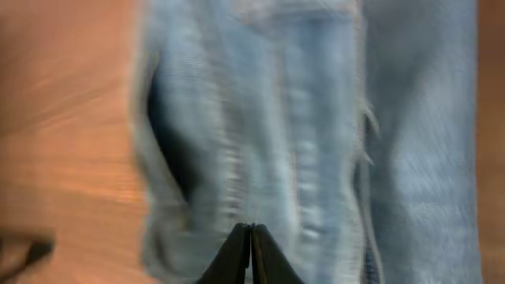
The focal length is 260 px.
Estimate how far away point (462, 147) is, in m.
0.142
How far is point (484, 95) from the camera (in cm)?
13.8
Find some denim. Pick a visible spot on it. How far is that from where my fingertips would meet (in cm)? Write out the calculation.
Where the fingertips would meet: pixel (249, 235), depth: about 9.5 cm
Denim: pixel (300, 134), depth: about 19.3 cm
Ahead = object depth - fingertip depth = 19.3 - 9.5 = 9.8 cm
Right of the fingertips: about 3.8 cm
Down from the fingertips: about -4.0 cm
Straight-line distance = sqrt(ahead^2 + right^2 + down^2) = sqrt(9.8^2 + 3.8^2 + (-4.0)^2) = 11.2 cm
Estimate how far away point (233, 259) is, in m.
0.064
